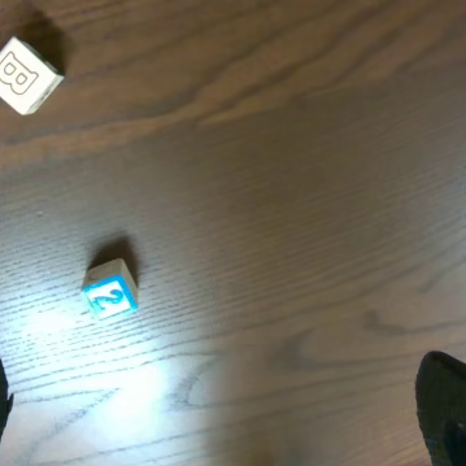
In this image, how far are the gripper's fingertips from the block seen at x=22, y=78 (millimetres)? 209 millimetres
